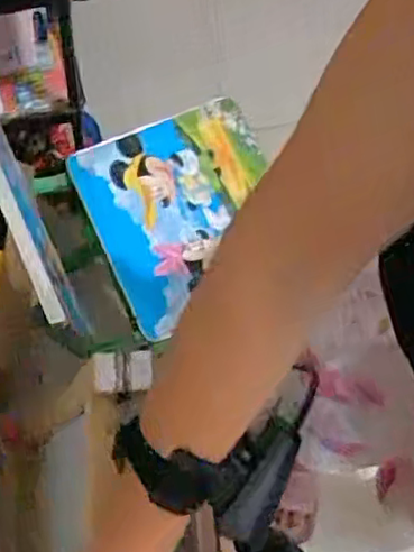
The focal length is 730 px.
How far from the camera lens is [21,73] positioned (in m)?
1.083

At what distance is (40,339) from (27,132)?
403mm

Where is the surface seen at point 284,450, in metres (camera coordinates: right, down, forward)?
(0.042, 0.097, 0.416)

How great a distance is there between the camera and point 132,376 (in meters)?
0.488

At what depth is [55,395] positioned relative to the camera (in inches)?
39.56

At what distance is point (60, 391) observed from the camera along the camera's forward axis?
1006mm

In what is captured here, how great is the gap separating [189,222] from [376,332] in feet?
1.715

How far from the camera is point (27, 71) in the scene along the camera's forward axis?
1086mm

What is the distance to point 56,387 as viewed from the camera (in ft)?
3.329

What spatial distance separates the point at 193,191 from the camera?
3.425 feet

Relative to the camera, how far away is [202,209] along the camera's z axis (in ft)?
3.393

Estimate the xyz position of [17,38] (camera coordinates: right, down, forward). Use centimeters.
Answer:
(-29.3, -36.5, 109.9)

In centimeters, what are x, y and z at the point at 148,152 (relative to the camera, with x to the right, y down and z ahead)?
(-8.6, -18.0, 105.6)

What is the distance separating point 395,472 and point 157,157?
54.2cm

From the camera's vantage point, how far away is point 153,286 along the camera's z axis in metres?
0.986
